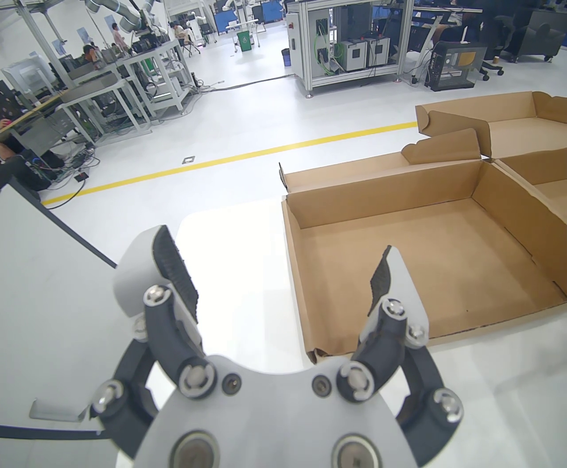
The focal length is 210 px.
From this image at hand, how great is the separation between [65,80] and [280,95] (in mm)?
2671

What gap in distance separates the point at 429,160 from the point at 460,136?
8.8 cm

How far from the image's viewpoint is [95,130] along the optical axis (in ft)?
9.376

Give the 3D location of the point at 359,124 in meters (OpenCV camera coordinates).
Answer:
(0.784, -1.044, 1.937)

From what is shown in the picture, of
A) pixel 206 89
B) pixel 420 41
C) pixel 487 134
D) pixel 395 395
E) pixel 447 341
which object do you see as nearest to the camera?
pixel 447 341

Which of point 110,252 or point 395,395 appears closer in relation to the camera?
point 395,395

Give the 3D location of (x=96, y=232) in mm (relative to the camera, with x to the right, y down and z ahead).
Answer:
(-1397, -40, 1594)

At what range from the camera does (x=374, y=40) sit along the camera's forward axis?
7.162 ft

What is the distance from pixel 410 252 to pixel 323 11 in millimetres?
2924

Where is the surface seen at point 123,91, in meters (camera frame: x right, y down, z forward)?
(-1.943, -1.862, 2.563)

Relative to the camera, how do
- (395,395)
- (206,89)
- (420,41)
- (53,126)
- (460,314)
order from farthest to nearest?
(206,89), (53,126), (420,41), (460,314), (395,395)

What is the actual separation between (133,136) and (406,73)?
3.604 meters

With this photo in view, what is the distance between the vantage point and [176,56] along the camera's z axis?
314.4 cm

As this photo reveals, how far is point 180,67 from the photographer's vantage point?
10.077ft

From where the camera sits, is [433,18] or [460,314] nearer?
[460,314]

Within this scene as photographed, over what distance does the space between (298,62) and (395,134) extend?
157.5 centimetres

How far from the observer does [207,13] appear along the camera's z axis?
5031 mm

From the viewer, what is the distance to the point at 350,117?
206.2cm

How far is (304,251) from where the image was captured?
327 millimetres

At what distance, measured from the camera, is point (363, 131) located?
1.848 metres

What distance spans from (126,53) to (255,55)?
2938mm

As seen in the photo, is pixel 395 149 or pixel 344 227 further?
pixel 395 149

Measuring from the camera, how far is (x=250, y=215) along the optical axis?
0.412 m
